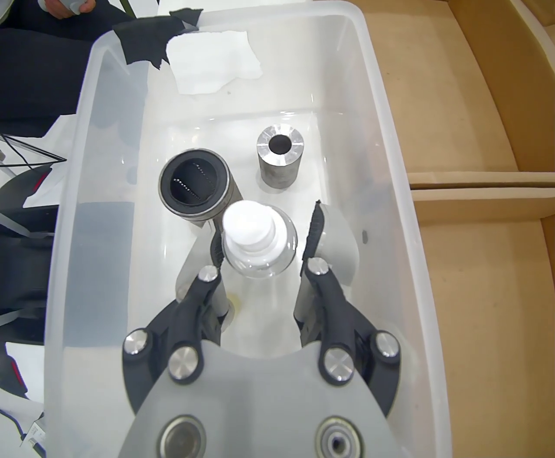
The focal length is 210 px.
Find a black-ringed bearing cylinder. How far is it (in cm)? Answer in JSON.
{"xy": [195, 184], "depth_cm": 16.8}
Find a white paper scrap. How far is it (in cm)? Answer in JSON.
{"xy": [212, 61], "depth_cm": 16.7}
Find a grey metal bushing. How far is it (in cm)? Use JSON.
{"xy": [279, 154], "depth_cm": 16.9}
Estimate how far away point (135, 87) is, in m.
0.18
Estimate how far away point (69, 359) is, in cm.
10.2
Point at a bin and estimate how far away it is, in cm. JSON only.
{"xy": [390, 143], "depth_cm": 11.0}
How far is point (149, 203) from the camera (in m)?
0.21
